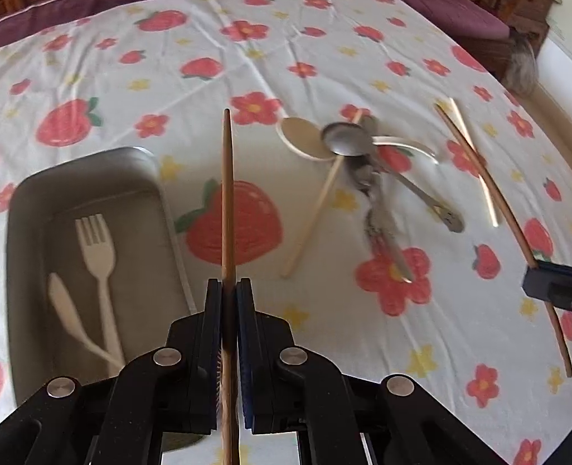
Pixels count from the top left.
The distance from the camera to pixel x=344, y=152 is 30 cm.
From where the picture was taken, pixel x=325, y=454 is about 5 cm away.
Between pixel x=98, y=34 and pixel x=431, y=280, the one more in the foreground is pixel x=431, y=280.
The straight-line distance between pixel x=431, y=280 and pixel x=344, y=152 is 14 cm.
